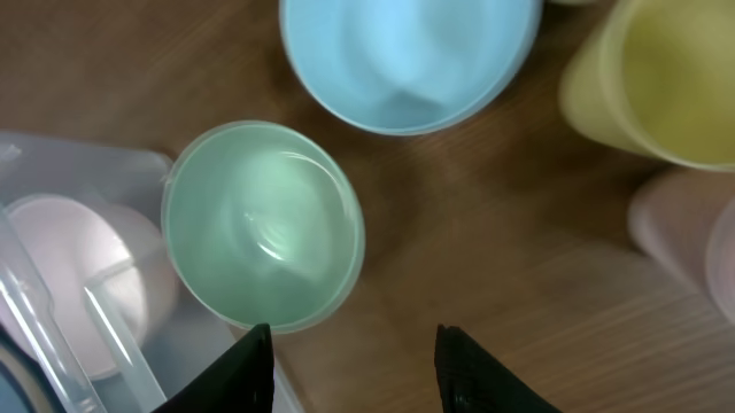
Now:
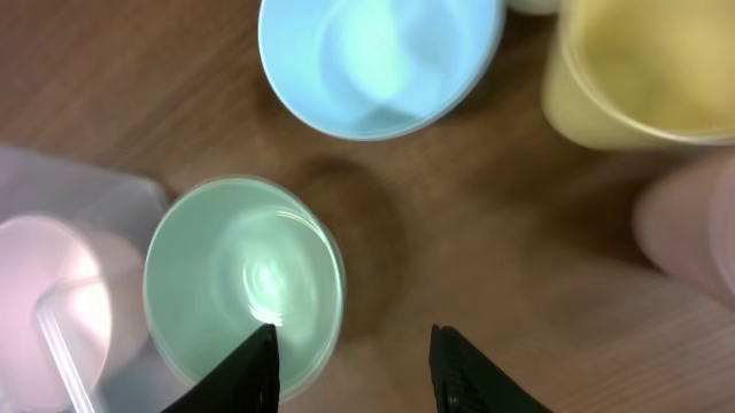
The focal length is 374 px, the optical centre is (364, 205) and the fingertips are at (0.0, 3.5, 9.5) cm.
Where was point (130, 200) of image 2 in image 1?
[139, 174]
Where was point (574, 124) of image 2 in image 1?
[588, 122]
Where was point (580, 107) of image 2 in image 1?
[598, 109]
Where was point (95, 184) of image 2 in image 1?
[101, 160]
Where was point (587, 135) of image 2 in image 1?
[599, 134]
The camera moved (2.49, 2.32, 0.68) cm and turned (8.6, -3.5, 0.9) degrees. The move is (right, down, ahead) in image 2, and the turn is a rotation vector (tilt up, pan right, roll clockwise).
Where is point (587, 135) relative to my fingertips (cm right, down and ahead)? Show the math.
Match in image 1: (599, 134)
Lens distortion: small
Without the rotation = (599, 134) rotated by (-8.6, 3.5, -0.9) degrees = (627, 185)
Disparity in y = 185 - 135 = 50 px
Pixels from centre = 185 - 205 = -20 px
Depth = (focal length × move down - pixels from centre × move ahead) / disparity = (374 × 2.32 - (-20) × 0.68) / 50 = (867.68 - (-13.6)) / 50 = 881.28 / 50 = 17.6 cm
Right of the camera = (x - centre x) × depth / focal length = (587 - 364) × 17.6 / 374 = 10.5 cm
Down from the camera = (y - centre y) × depth / focal length = (135 - 205) × 17.6 / 374 = -3.3 cm
Offset = (right, down, depth) - fingertips = (10.5, -3.3, 17.6) - (0.0, 3.5, 9.5) = (10.5, -6.8, 8.1) cm
Between the fingers? no
